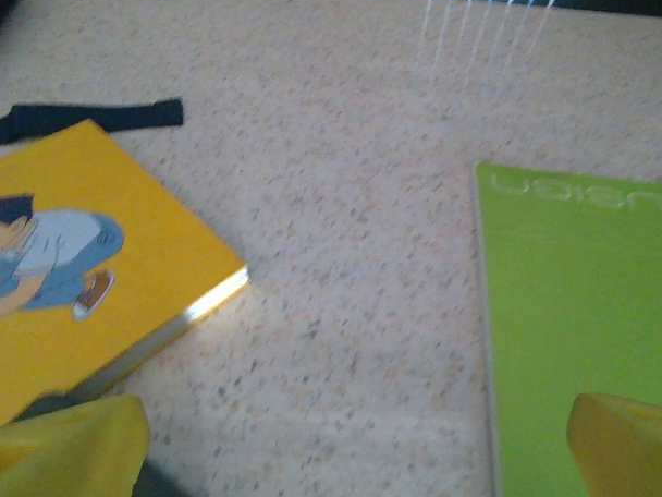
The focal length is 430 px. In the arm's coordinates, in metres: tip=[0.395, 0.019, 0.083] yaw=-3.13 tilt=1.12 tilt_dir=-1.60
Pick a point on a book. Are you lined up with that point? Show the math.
Book: pixel (110, 269)
Spot straight below the gripper: (339, 482)
Gap right in the picture ≈ -0.097 m
Gap up in the picture ≈ 0.075 m
Picture right, in the arm's axes = (cos(yaw), sin(yaw)) = (cos(-3.13), sin(-3.13)) = (-1.000, -0.012)
Picture up, in the arm's axes = (-sin(yaw), cos(yaw)) = (0.012, -1.000)
Move = gap right × picture right + gap up × picture up = -0.097 × (-1.000, -0.012) + 0.075 × (0.012, -1.000) = (0.098, -0.074) m
Target = tip + move = (0.395, 0.019) + (0.098, -0.074) = (0.493, -0.055) m
Distance to move = √(0.098² + (-0.074)²) = 0.123 m
Lined up (within 0.02 m)? 0.123 ≥ 0.02, so no
